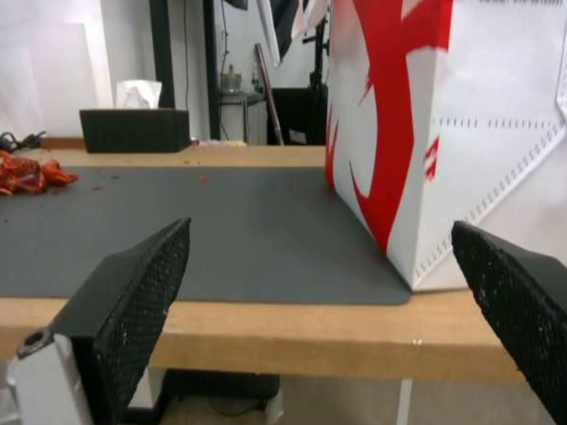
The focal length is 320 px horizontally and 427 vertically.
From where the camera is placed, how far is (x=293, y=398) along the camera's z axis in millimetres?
1184

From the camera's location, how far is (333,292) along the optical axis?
0.228 metres

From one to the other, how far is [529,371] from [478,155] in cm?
14.5

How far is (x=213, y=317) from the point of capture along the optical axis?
208 mm

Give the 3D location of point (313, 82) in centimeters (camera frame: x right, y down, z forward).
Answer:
(19.9, -64.6, 207.1)

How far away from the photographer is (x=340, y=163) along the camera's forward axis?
36.9cm

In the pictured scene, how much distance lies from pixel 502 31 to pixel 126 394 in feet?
0.765

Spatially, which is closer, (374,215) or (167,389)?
(374,215)

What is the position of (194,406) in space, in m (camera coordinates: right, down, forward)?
(-0.330, 0.546, 1.171)

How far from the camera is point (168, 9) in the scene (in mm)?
985

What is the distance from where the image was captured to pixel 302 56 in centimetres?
265.9

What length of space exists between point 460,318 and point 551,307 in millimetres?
136

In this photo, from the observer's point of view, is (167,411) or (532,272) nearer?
(532,272)

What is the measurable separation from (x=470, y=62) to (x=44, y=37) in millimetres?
979

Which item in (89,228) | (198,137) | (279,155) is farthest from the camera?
(198,137)

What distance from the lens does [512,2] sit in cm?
18.1

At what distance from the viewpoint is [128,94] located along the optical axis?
0.786 metres
